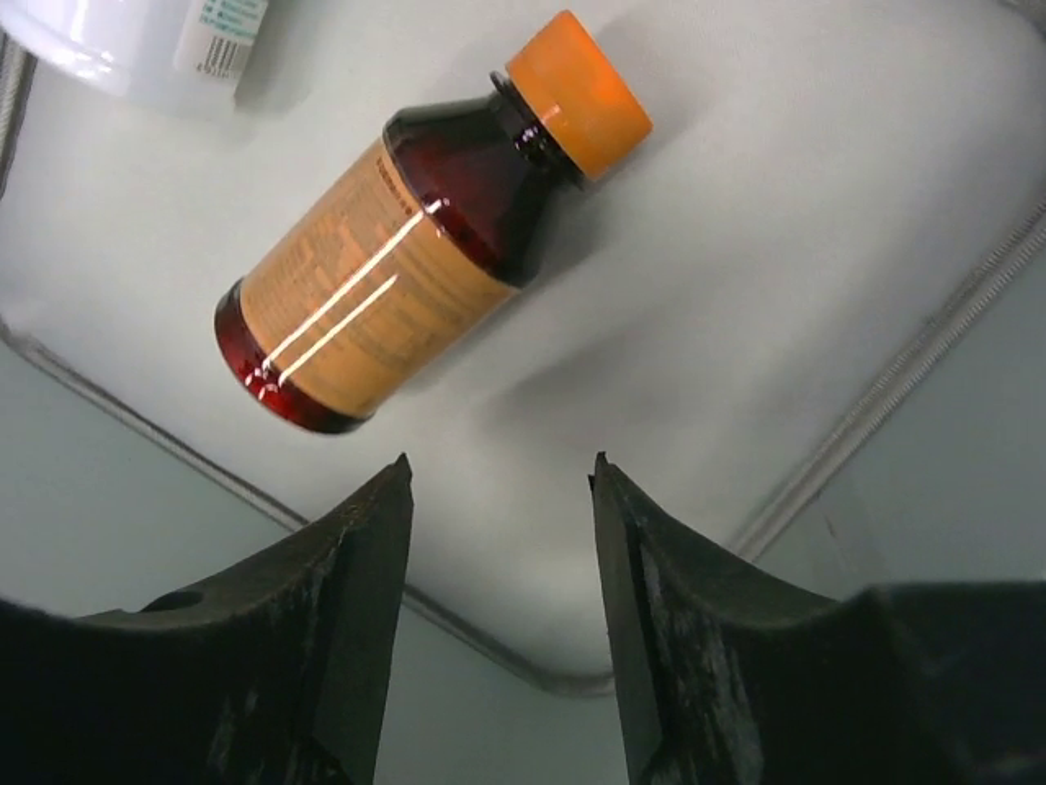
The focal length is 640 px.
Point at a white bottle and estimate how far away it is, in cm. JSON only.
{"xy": [172, 56], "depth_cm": 13.1}
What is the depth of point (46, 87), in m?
0.175
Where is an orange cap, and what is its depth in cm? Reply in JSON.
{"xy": [564, 77], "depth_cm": 11.5}
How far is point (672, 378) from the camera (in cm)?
16.7
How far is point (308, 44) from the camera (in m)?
0.156
